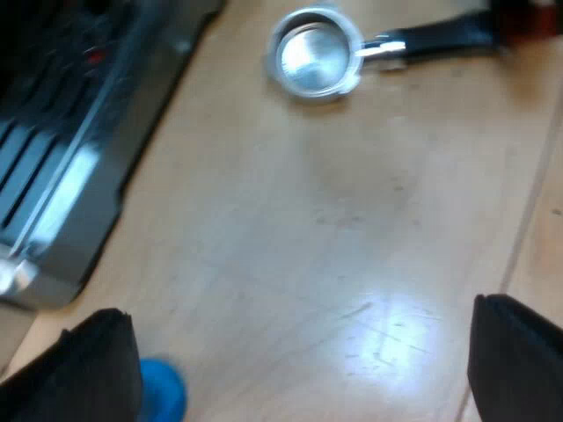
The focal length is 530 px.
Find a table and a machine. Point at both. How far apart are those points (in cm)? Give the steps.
Table: at (352, 264), depth ~ 34.1 cm
Machine: at (53, 176), depth ~ 31.6 cm
Gap in the image plane ~ 18.7 cm
Depth gap = 34.1 - 31.6 = 2.5 cm
Straight-line distance = sqrt(gap in the image plane**2 + depth gap**2) = sqrt(18.7**2 + 2.5**2) = 18.9 cm
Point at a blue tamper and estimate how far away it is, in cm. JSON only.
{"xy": [163, 394], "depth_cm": 30.8}
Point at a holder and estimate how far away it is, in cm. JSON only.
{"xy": [312, 60], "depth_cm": 38.8}
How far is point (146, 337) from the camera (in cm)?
33.8
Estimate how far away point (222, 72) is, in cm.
39.2
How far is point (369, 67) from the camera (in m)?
0.384
